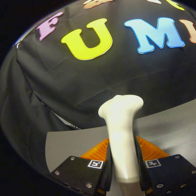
- Say which is nearer to the lens: the spot at pixel (67, 50) or the garment steamer at (121, 130).
- the garment steamer at (121, 130)
- distance from camera to the spot at pixel (176, 59), in millimeters? Roughly is fine.
- around 378mm
- closer to camera: the spot at pixel (115, 128) or the spot at pixel (64, 157)?
- the spot at pixel (115, 128)
- How far is the spot at pixel (88, 48) from me, looking through this camera, in millimeters? Roughly is fine.
- around 503mm
- Compare the spot at pixel (148, 144) with the spot at pixel (64, 78): which one is closer to the camera?
- the spot at pixel (148, 144)
- what is distance between the spot at pixel (115, 128) and the garment steamer at (121, 130)
I need it in millimeters. Roughly is fine.
- around 11mm
